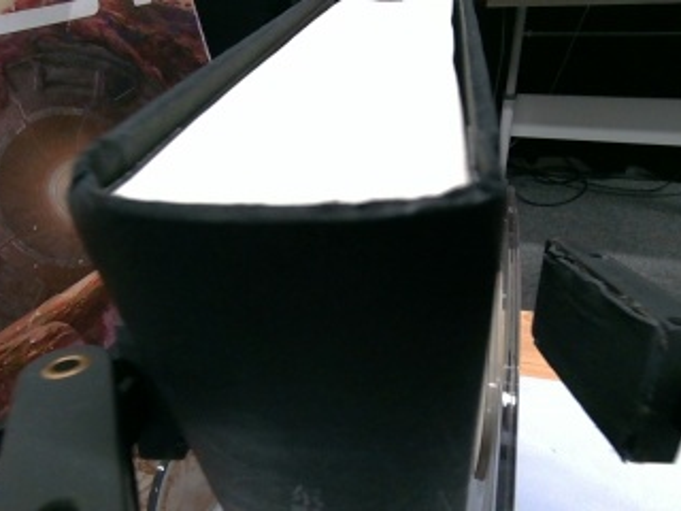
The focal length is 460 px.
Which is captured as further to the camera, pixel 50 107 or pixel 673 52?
pixel 673 52

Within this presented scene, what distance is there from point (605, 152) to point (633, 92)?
0.40 m

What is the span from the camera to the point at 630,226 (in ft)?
5.17

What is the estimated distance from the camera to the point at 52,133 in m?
0.15

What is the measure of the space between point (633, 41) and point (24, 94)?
173.8 centimetres

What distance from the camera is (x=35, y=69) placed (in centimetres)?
14.2

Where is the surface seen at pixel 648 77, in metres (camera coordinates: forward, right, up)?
(1.455, 0.991, 0.573)

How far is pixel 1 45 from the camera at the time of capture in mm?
135

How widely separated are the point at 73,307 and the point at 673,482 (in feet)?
0.90

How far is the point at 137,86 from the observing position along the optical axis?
6.60 inches

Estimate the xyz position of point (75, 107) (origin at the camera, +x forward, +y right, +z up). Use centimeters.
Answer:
(15.3, -8.7, 4.9)

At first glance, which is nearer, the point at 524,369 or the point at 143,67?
the point at 143,67

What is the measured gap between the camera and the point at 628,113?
1511mm

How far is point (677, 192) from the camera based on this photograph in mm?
1725

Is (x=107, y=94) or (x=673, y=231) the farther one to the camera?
(x=673, y=231)

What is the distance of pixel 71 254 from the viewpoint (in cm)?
15.9

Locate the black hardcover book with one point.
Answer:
(328, 352)

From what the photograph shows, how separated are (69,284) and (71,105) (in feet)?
0.20
